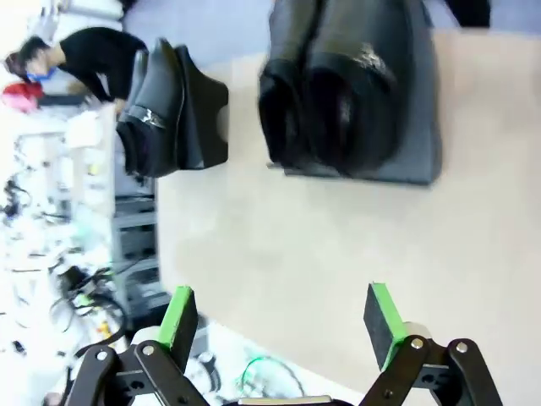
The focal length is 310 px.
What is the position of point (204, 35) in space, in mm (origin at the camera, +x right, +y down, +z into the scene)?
(-494, -1280, 1966)

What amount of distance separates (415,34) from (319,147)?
0.550ft

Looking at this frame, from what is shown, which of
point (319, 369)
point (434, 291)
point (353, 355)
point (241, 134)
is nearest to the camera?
point (434, 291)

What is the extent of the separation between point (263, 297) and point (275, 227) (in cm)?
14.6

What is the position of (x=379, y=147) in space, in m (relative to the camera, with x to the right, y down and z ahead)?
(0.105, -0.059, 0.279)

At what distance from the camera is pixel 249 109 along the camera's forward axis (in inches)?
22.26

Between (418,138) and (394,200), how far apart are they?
118mm

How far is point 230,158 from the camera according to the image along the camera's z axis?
1.998ft

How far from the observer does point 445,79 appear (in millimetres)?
334

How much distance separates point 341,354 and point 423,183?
321 mm

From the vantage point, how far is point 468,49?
30.5 cm

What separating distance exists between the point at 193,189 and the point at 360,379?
0.53 meters

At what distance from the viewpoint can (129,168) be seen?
1.887 feet

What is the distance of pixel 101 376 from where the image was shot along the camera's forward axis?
0.234 feet

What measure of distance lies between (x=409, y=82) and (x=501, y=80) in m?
0.15

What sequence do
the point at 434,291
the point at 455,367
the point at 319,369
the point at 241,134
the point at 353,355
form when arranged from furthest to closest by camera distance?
the point at 241,134, the point at 319,369, the point at 353,355, the point at 434,291, the point at 455,367

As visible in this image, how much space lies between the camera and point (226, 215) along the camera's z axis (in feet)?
2.07

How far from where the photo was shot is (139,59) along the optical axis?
0.56 metres

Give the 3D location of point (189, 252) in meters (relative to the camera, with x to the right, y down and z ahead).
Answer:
(-0.202, 0.107, 0.738)

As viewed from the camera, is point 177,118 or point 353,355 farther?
point 177,118

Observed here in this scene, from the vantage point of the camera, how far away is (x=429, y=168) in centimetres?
30.9

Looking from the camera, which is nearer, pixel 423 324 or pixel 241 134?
pixel 423 324

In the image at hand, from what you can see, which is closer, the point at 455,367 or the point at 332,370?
the point at 455,367
